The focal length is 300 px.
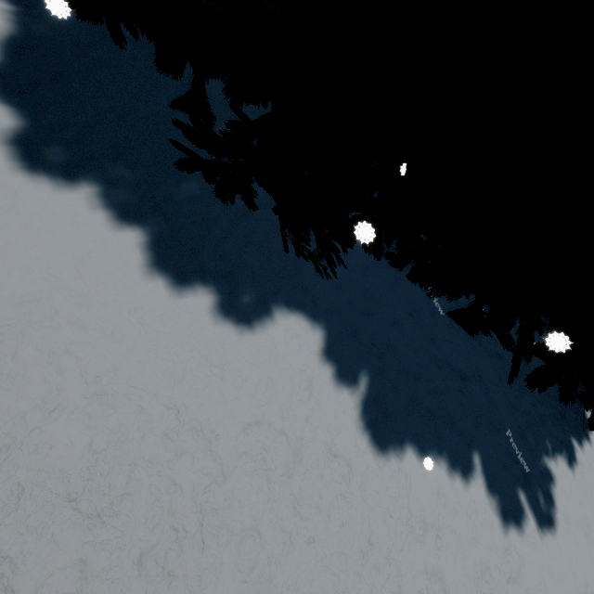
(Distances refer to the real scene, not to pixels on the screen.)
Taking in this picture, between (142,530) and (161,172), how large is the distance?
3.00m

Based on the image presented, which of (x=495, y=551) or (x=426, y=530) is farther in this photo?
(x=495, y=551)

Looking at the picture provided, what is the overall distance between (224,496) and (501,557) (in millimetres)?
3575

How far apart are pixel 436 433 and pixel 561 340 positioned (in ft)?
6.18

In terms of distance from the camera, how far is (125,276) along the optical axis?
2482mm

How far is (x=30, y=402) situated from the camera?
1.93m

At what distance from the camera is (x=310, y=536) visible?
8.20ft

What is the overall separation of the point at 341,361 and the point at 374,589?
1995mm

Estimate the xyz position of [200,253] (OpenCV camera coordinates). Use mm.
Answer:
(-936, -420, 2893)

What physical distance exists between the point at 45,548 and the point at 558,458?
21.9ft

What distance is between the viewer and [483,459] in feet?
12.9

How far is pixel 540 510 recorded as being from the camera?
418 cm

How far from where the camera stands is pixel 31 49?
2740 millimetres

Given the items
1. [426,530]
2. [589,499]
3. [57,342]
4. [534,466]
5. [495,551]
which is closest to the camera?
[57,342]

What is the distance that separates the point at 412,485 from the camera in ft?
10.5

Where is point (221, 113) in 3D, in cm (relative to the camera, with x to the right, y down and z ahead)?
(-94, -229, 371)

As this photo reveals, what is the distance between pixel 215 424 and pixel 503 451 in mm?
4169

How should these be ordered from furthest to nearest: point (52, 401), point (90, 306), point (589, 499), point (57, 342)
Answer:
point (589, 499)
point (90, 306)
point (57, 342)
point (52, 401)

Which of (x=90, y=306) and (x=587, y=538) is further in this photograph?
(x=587, y=538)

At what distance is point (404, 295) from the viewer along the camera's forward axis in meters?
4.29

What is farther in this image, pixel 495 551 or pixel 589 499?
pixel 589 499

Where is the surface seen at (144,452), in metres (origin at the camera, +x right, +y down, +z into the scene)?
(-1.09, 1.11, 2.13)

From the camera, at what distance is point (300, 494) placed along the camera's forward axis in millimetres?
2584
